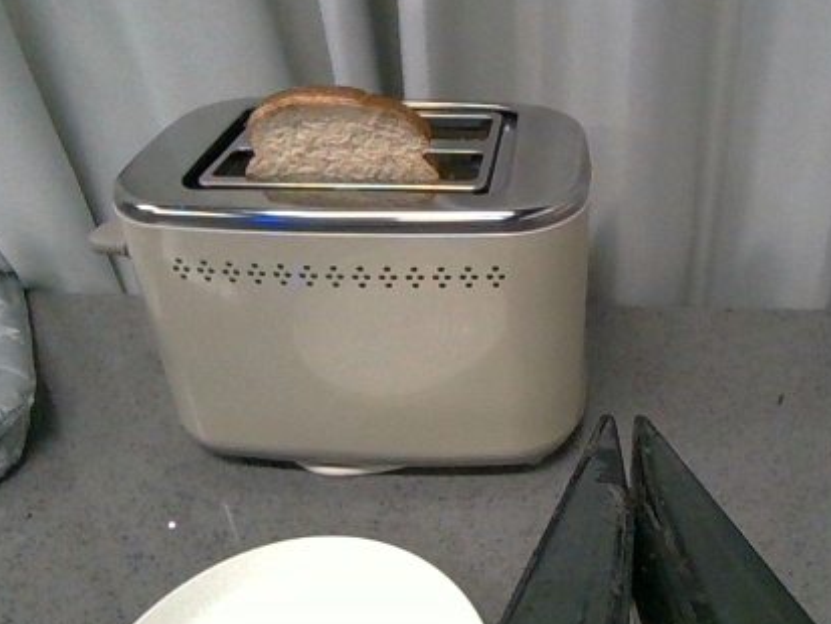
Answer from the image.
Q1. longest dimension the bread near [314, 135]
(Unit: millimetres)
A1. About 92 mm

